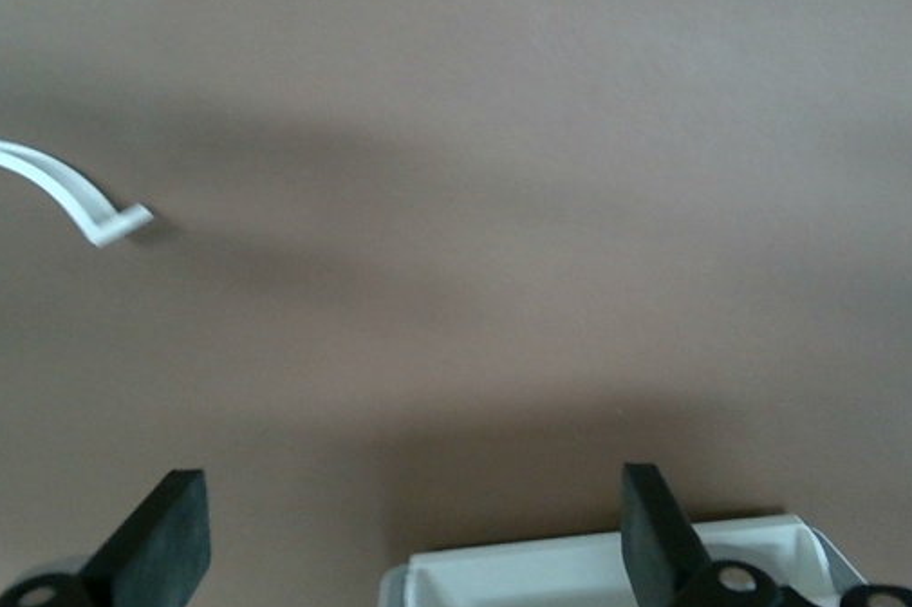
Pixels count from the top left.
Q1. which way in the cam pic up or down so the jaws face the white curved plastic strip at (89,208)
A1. up

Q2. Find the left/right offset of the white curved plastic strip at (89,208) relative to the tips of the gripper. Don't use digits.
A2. twenty centimetres left

